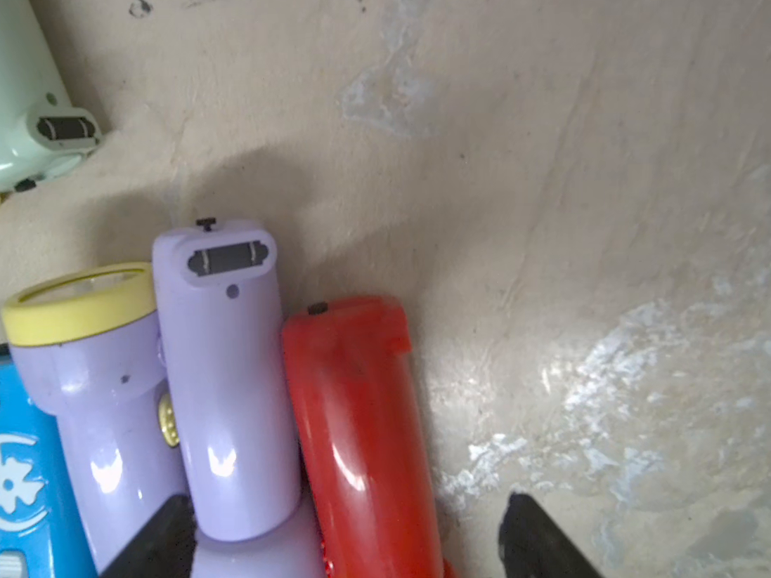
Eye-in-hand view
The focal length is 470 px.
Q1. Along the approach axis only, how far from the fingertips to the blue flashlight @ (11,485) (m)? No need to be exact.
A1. 0.05

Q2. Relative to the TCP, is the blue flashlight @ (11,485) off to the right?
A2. No

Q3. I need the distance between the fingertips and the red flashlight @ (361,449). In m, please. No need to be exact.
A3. 0.03

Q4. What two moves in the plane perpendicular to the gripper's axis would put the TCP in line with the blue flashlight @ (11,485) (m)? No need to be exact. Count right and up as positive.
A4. (-0.12, -0.05)

